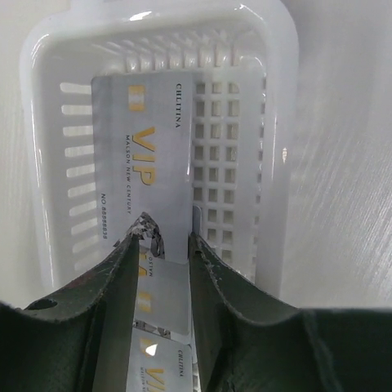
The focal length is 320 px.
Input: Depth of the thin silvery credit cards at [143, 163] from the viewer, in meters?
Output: around 0.15 meters
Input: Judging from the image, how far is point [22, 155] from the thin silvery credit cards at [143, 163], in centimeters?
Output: around 9 centimeters
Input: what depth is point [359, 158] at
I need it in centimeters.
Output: around 13 centimeters
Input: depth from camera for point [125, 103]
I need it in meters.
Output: around 0.15 meters
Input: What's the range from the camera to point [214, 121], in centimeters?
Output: around 14 centimeters
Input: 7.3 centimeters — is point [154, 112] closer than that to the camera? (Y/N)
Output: N
